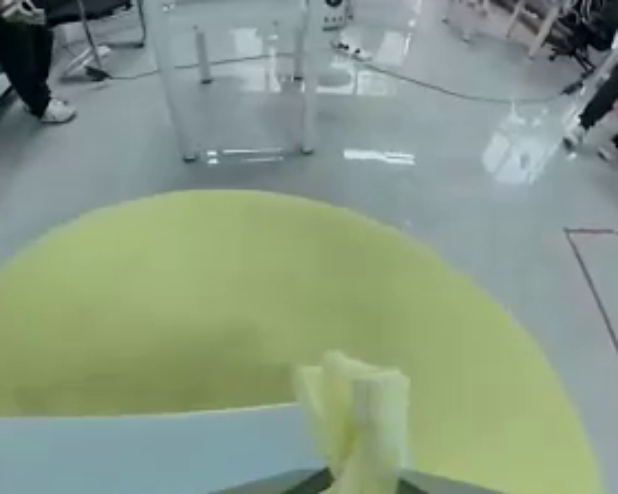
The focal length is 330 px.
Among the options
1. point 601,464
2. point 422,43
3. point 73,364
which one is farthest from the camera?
point 422,43

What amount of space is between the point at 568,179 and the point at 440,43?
1.630 meters

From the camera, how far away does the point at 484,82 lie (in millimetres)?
2086

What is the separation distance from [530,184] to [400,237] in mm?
1591

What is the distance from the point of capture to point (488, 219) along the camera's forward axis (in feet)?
4.250

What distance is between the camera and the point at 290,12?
1.043m

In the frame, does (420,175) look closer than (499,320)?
No

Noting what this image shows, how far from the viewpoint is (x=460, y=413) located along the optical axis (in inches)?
7.54

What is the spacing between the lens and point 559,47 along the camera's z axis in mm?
2733

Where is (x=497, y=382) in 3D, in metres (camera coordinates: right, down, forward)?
(0.137, 0.097, 0.204)

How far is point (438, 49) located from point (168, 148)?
211.5 centimetres

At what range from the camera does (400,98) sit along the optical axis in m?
1.821

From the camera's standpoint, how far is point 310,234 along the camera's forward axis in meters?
0.275

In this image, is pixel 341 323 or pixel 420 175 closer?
pixel 341 323

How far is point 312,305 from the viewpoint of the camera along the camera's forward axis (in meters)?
0.239

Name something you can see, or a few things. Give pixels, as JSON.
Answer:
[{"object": "bunched pale-yellow cloth", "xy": [356, 479]}]

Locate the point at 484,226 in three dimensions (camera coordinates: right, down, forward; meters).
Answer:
(0.721, -0.105, 1.272)

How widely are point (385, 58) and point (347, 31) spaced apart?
488 millimetres
